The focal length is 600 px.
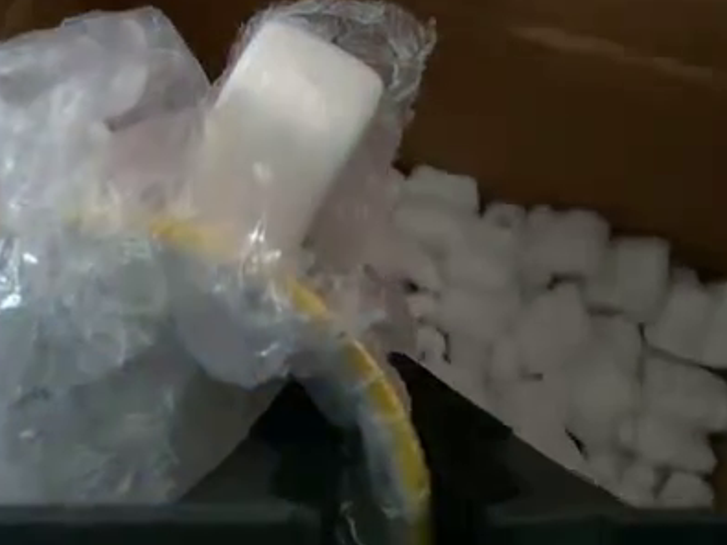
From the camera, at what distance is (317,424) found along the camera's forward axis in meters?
0.075

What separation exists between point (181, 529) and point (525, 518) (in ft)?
0.102

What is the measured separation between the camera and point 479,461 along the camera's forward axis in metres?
0.068

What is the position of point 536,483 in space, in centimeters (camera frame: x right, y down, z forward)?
(1.8, 2.2, 6.3)

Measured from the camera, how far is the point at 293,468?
0.064 m

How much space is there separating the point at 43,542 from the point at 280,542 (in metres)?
0.014

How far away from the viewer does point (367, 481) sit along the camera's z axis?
0.074 m

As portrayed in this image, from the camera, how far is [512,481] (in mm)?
63

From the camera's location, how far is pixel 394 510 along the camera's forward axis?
7.2 cm

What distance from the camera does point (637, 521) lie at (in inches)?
1.45

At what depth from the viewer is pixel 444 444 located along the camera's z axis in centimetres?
7.2

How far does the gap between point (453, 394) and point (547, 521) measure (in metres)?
0.041

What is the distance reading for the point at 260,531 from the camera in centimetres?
3.4

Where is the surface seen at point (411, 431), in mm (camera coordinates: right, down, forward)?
(6, 19, 72)

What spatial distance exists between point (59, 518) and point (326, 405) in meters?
0.045

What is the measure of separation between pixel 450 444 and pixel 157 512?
0.045 metres

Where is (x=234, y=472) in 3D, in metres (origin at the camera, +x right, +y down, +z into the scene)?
(-0.014, 0.021, 0.062)

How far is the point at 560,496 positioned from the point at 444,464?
0.013 metres
